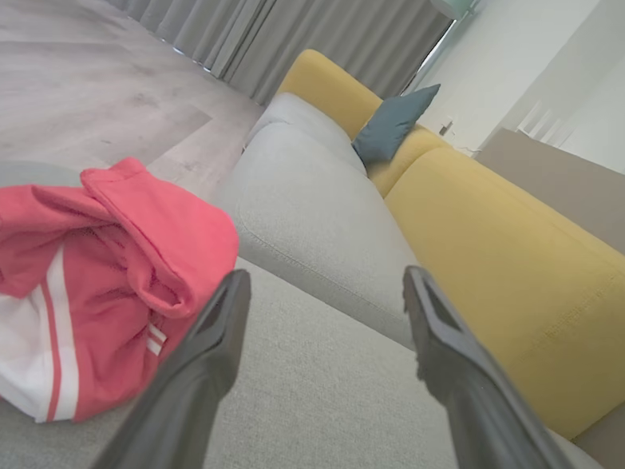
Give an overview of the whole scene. The tilted view shows a long sofa with grey seats and yellow backrests in a room with a light wood-look floor and grey curtains. A crumpled red and white piece of fabric lies on the near part of the sofa, and a dark teal pillow rests farther along. Two dark gripper fingers reach in from the bottom of the view.
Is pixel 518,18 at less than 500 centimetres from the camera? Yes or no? yes
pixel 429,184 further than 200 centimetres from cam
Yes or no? no
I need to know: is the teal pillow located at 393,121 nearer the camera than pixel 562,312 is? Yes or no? no
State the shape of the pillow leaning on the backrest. The pillow is roughly square, with pointed corners.
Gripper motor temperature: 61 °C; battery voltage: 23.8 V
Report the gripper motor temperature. The gripper motor temperature is 61 °C.
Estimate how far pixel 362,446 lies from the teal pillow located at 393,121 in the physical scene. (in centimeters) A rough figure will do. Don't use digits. one hundred eighty centimetres
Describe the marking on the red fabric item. White stripes.
